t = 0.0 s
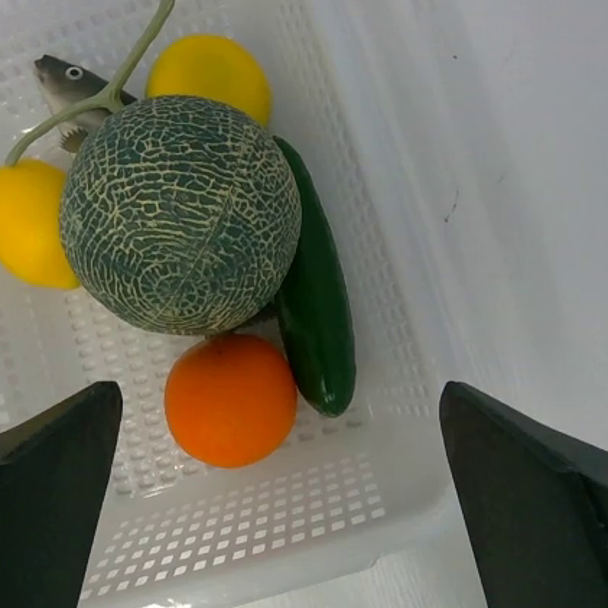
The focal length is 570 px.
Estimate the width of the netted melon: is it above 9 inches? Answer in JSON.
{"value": false}
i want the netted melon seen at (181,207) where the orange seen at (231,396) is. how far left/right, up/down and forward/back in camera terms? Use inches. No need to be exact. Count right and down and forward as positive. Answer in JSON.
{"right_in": 1, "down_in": 3, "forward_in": 2}
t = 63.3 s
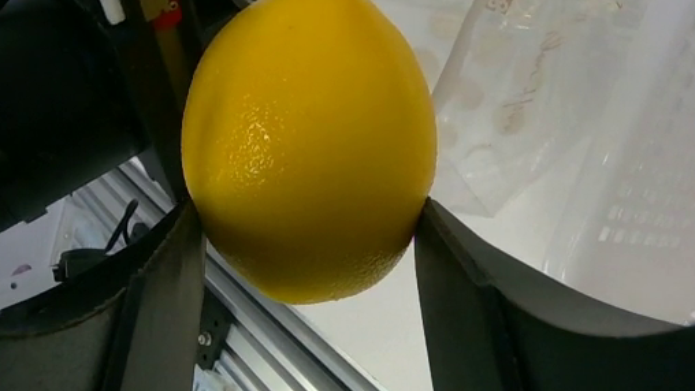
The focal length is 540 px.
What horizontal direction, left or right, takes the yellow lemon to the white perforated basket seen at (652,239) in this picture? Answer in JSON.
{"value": "right"}
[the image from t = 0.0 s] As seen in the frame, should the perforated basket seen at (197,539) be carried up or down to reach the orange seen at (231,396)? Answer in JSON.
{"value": "up"}
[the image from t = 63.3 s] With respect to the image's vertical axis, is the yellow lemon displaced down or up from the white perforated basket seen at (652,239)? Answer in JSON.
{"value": "up"}
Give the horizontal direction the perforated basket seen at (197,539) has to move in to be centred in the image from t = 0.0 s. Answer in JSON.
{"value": "right"}
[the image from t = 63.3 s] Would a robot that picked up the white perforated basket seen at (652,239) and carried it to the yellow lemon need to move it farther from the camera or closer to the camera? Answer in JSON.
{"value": "closer"}
